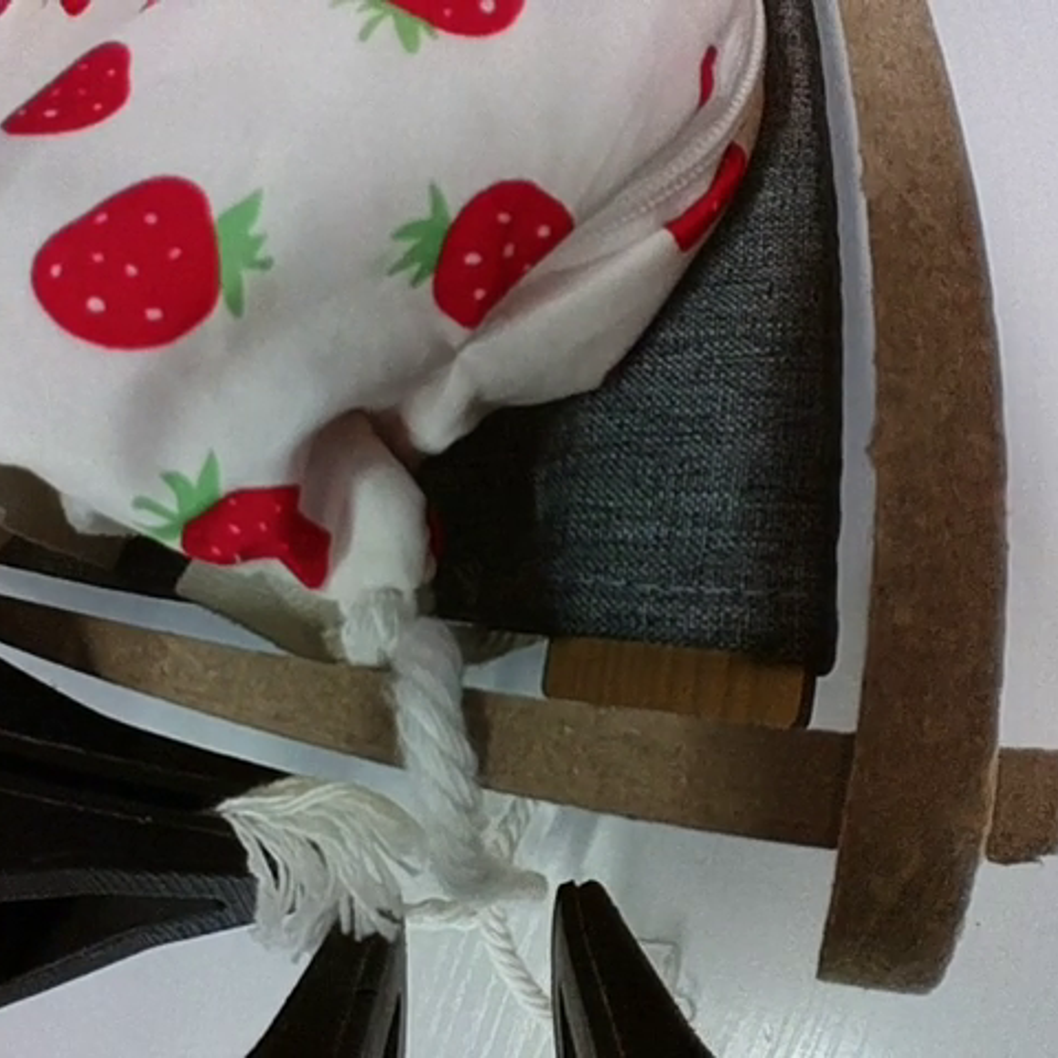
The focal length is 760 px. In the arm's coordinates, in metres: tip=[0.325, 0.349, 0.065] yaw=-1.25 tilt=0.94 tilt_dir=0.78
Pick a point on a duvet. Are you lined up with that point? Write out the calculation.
Duvet: pixel (236, 199)
Where the gripper would land if lowered straight down: (647, 865)
Gap right in the picture ≈ 0.017 m (measured parallel to the ground, though from here the point appears left of the landing spot)
Gap up in the picture ≈ 0.061 m
Picture right, in the arm's axes = (cos(yaw), sin(yaw)) = (cos(-1.25), sin(-1.25)) = (0.315, -0.949)
Picture up, in the arm's axes = (-sin(yaw), cos(yaw)) = (0.949, 0.315)
Move = gap right × picture right + gap up × picture up = 0.017 × (0.315, -0.949) + 0.061 × (0.949, 0.315) = (0.063, 0.003) m
Target = tip + move = (0.325, 0.349) + (0.063, 0.003) = (0.388, 0.352) m
Length of the move = √(0.063² + 0.003²) = 0.063 m
Lined up (within 0.02 m)? 0.063 ≥ 0.02, so no
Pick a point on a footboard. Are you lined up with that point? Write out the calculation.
Footboard: pixel (920, 441)
Where the gripper would land if lowered straight down: (647, 865)
Gap right in the picture ≈ 0.058 m
Gap up in the picture ≈ 0.036 m
Picture right, in the arm's axes = (cos(yaw), sin(yaw)) = (cos(-1.25), sin(-1.25)) = (0.315, -0.949)
Picture up, in the arm's axes = (-sin(yaw), cos(yaw)) = (0.949, 0.315)
Move = gap right × picture right + gap up × picture up = 0.058 × (0.315, -0.949) + 0.036 × (0.949, 0.315) = (0.052, -0.044) m
Target = tip + move = (0.325, 0.349) + (0.052, -0.044) = (0.377, 0.305) m
Length of the move = √(0.052² + (-0.044)²) = 0.068 m
Lined up (within 0.02 m)? 0.068 ≥ 0.02, so no
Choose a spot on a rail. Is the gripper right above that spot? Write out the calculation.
Rail: pixel (677, 761)
Where the gripper would land if lowered straight down: (647, 865)
Gap right in the picture ≈ 0.037 m
Gap up in the picture ≈ 0.019 m
Picture right, in the arm's axes = (cos(yaw), sin(yaw)) = (cos(-1.25), sin(-1.25)) = (0.315, -0.949)
Picture up, in the arm's axes = (-sin(yaw), cos(yaw)) = (0.949, 0.315)
Move = gap right × picture right + gap up × picture up = 0.037 × (0.315, -0.949) + 0.019 × (0.949, 0.315) = (0.030, -0.029) m
Target = tip + move = (0.325, 0.349) + (0.030, -0.029) = (0.355, 0.320) m
Length of the move = √(0.030² + (-0.029)²) = 0.042 m
Lined up (within 0.02 m)? 0.042 ≥ 0.02, so no
